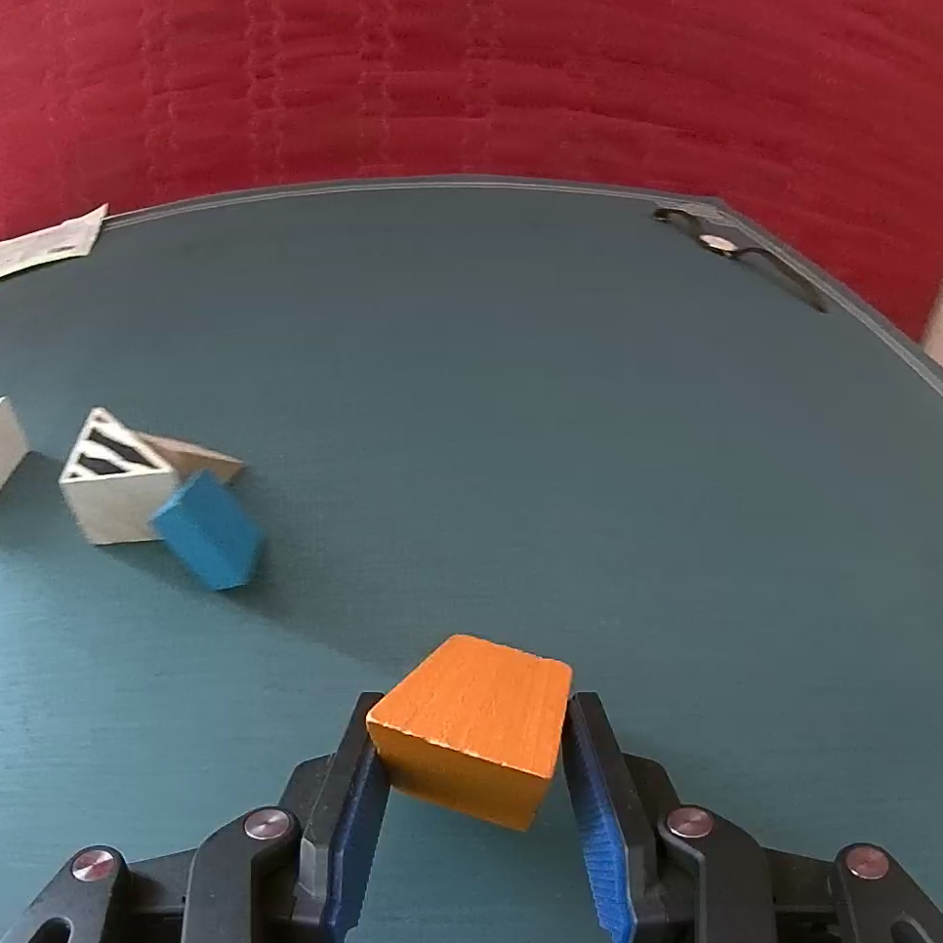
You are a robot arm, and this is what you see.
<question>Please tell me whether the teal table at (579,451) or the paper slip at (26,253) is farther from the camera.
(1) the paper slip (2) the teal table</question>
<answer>(1)</answer>
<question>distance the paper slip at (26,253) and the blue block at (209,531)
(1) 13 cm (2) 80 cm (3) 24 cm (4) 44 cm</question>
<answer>(4)</answer>
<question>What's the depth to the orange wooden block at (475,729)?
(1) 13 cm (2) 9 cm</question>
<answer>(2)</answer>
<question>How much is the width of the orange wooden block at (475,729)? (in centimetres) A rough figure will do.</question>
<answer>3 cm</answer>
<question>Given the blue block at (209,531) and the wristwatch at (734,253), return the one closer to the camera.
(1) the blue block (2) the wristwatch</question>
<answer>(1)</answer>
